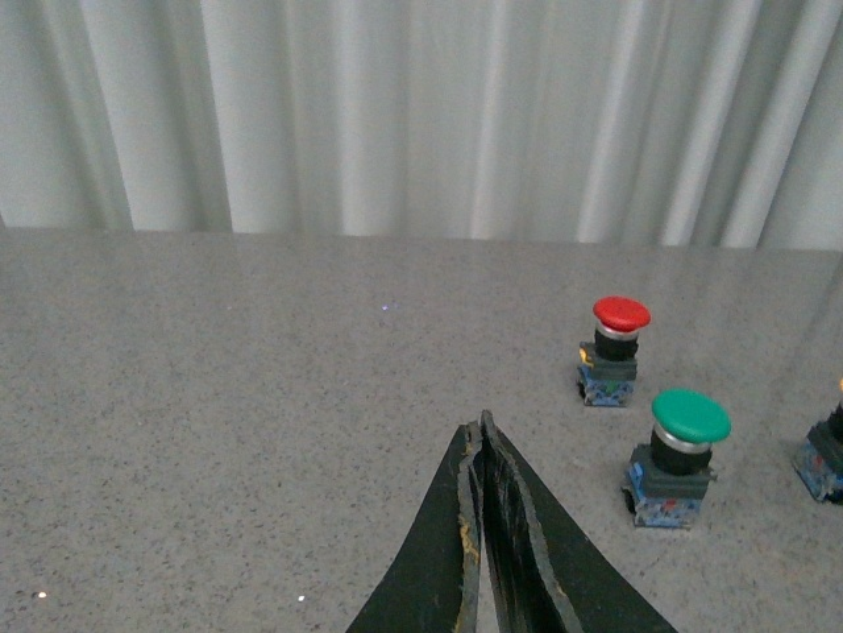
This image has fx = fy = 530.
The red-capped button lies at roughly 35.9 centimetres from the camera.
The span of the red-capped button from edge to edge is 3.6 centimetres.
